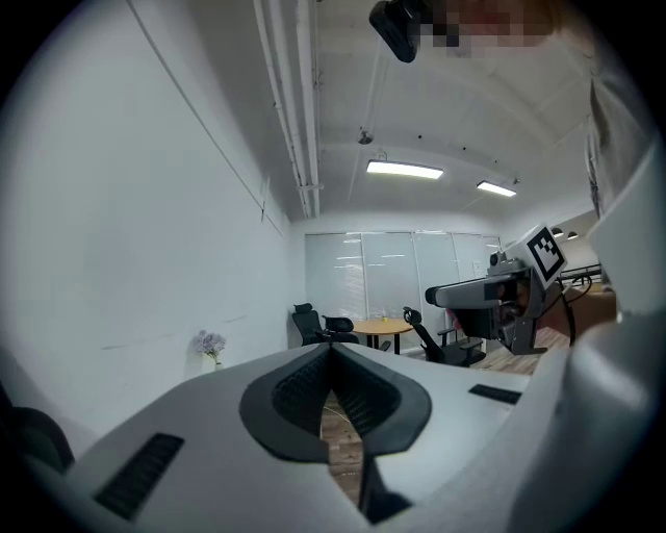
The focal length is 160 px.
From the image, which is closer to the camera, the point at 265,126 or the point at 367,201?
the point at 265,126

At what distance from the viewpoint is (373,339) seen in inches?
82.37

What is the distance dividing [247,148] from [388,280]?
2722 millimetres

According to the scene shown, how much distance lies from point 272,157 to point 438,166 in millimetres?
2996

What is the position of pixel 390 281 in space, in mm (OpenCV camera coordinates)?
(1064, 276, 2711)

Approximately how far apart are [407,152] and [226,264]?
308.3 cm

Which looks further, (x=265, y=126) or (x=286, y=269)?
(x=286, y=269)

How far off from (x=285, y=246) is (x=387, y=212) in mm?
2067

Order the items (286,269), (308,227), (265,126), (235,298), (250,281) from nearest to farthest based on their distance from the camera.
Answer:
(235,298), (250,281), (265,126), (286,269), (308,227)

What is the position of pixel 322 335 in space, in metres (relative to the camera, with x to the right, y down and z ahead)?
(-0.086, 0.633, 1.358)

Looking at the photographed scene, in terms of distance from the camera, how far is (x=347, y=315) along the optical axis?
2605 mm

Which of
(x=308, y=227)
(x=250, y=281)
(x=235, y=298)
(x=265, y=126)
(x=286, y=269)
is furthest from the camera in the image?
(x=308, y=227)

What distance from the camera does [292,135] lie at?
3.966 feet

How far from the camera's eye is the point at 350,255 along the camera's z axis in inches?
110.32

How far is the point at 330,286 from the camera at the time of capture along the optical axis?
267.5 cm

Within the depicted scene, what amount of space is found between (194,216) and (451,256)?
3.85m

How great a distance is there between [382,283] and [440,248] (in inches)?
59.29

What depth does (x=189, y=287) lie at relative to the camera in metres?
0.57

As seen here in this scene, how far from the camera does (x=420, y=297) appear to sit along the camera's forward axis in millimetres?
2662

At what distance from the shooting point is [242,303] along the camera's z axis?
106.5 cm

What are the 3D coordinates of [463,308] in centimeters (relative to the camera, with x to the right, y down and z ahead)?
(15.2, 4.9, 14.6)

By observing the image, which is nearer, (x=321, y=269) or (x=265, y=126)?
(x=265, y=126)

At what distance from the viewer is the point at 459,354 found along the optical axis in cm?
118.5
